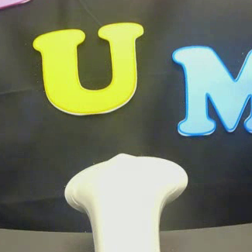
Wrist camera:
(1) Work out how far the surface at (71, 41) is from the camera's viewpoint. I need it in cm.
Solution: about 67.0 cm
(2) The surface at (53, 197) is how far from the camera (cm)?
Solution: about 68.9 cm
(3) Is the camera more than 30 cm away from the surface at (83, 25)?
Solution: yes
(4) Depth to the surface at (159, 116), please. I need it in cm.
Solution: about 71.3 cm
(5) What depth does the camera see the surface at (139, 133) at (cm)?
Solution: about 71.6 cm
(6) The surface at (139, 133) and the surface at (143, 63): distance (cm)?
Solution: about 22.5 cm
